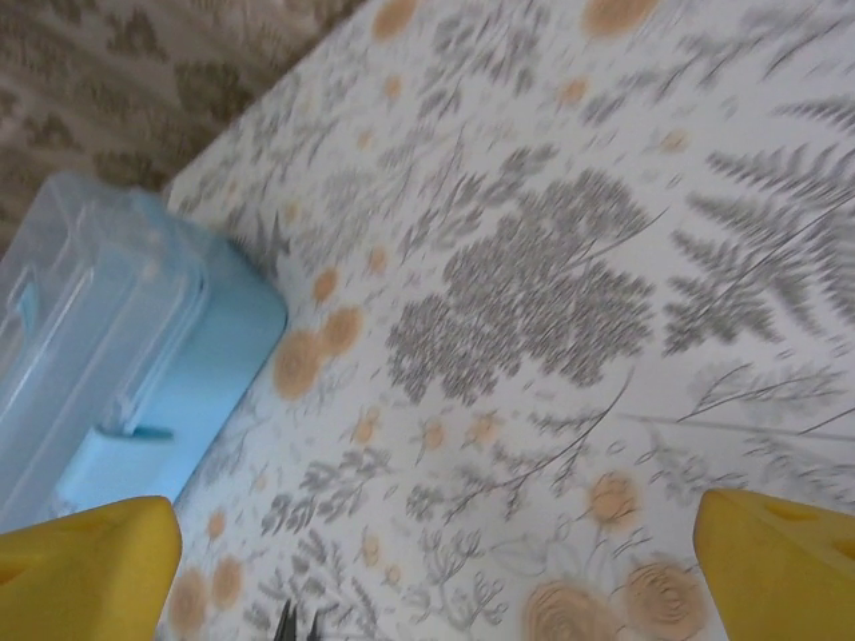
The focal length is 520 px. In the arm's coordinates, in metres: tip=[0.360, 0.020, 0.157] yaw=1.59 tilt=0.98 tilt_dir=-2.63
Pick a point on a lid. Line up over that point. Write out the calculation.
Lid: at (102, 283)
Spot straight below the gripper: (647, 520)
Error right in the image ≈ -0.226 m
Error up in the image ≈ 0.121 m
Image right, in the arm's axes = (cos(yaw), sin(yaw)) = (cos(1.59), sin(1.59)) = (-0.019, 1.000)
Image up, in the arm's axes = (-sin(yaw), cos(yaw)) = (-1.000, -0.019)
Move = error right × image right + error up × image up = -0.226 × (-0.019, 1.000) + 0.121 × (-1.000, -0.019) = (-0.117, -0.228) m
Target = tip + move = (0.360, 0.020) + (-0.117, -0.228) = (0.243, -0.208) m
Length of the move = √((-0.117)² + (-0.228)²) = 0.256 m
Already lined up (within 0.02 m)? 0.256 ≥ 0.02, so no
